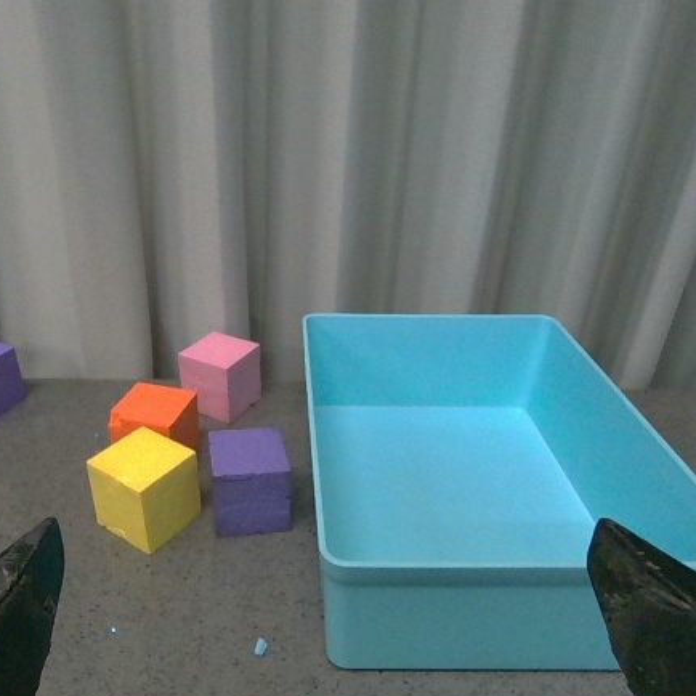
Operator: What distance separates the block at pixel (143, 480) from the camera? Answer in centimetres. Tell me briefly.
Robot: In camera coordinates, the block at pixel (143, 480) has a depth of 45.0 cm.
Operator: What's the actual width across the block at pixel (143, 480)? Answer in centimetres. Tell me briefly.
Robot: The block at pixel (143, 480) has a width of 9.4 cm.
